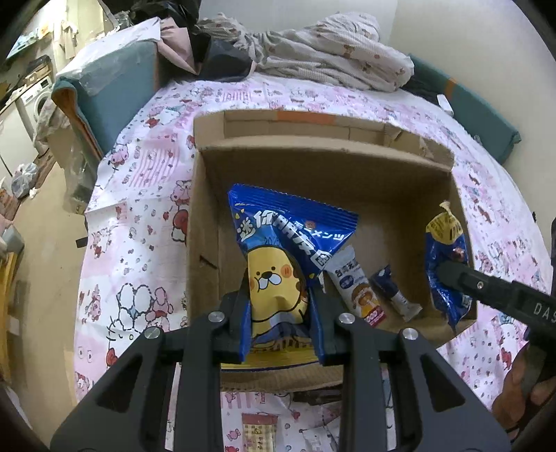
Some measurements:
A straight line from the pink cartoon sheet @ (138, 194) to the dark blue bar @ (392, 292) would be 0.39 metres long.
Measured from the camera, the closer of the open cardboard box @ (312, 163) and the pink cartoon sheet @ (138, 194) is the open cardboard box.
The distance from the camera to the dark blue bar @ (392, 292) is 0.23 metres.
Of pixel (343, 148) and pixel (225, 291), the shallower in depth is pixel (343, 148).
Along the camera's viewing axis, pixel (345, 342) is 0.07 metres out.
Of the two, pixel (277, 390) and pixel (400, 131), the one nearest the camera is pixel (277, 390).
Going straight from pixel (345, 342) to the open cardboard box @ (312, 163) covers 0.15 metres.
